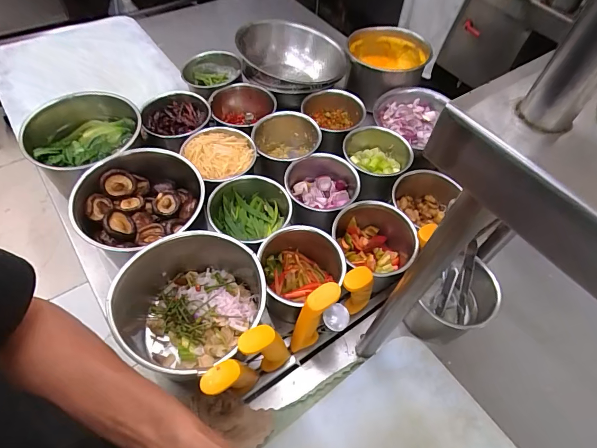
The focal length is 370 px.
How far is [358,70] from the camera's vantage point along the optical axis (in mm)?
740

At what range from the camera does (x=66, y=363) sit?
0.333m

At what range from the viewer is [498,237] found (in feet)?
1.731

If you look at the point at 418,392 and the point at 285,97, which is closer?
the point at 418,392

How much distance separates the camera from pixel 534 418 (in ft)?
1.683

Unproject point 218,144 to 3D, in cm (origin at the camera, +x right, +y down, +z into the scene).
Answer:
(-13.5, -13.5, 62.6)

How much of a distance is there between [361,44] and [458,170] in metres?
0.697

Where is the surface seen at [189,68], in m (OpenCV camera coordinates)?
(-0.231, -0.330, 0.784)

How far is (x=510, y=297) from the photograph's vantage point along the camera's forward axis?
0.628 metres

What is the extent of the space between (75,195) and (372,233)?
17.97 inches

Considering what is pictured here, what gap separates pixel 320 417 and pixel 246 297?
0.183 metres

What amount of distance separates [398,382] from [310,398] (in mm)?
116

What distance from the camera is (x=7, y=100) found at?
74.8 cm

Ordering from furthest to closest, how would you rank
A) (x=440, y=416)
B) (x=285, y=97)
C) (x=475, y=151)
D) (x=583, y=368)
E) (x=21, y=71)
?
(x=21, y=71) > (x=285, y=97) > (x=583, y=368) > (x=440, y=416) > (x=475, y=151)

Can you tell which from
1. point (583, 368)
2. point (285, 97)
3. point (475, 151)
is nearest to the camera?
point (475, 151)

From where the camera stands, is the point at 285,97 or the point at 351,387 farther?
the point at 285,97

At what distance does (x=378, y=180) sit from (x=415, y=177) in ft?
0.221

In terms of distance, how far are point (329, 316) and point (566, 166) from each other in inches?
11.95

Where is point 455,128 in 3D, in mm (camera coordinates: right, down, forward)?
(80, -49, 188)

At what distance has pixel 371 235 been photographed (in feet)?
1.978

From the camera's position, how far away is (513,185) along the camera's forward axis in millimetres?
190

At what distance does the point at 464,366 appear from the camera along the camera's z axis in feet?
1.699

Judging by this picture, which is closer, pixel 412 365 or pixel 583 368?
pixel 412 365
